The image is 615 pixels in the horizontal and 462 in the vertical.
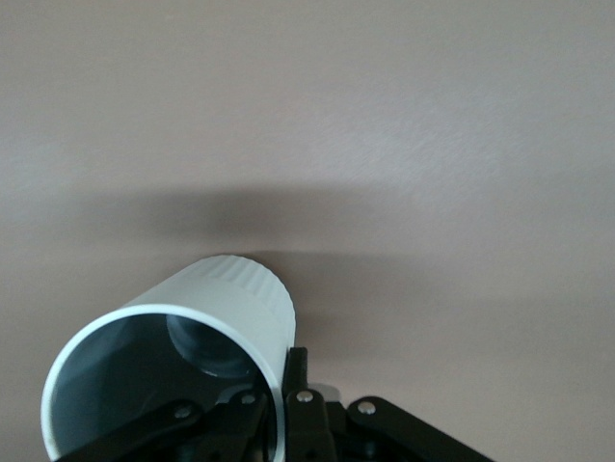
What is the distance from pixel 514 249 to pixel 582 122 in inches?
2.95

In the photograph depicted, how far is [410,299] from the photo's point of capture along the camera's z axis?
0.21 meters

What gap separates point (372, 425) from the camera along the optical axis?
101 mm

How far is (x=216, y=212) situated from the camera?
0.689 ft

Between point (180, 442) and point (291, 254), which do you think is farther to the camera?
point (291, 254)

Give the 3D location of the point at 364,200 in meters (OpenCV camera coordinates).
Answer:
(0.032, -0.017, 0.205)

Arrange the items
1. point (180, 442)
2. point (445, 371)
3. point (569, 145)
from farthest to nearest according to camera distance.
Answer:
point (445, 371)
point (569, 145)
point (180, 442)

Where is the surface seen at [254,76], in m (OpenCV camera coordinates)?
(-0.028, -0.082, 0.199)

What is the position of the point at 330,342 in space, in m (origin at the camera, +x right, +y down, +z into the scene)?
(0.013, 0.065, 0.218)

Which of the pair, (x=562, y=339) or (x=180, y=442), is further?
(x=562, y=339)

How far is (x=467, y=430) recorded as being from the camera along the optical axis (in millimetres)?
221

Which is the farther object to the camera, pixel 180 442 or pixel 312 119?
pixel 312 119

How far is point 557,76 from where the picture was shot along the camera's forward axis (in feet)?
0.63

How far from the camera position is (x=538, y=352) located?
213 millimetres

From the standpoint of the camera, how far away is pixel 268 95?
7.87 inches

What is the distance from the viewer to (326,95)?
198mm

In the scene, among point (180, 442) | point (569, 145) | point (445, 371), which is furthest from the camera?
point (445, 371)

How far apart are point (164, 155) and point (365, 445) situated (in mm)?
173

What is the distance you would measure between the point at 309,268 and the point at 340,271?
18mm

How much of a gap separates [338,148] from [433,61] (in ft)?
0.22

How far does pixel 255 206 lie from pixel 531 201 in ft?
0.50

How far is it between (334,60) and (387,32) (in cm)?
3.1

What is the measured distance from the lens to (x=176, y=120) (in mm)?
204
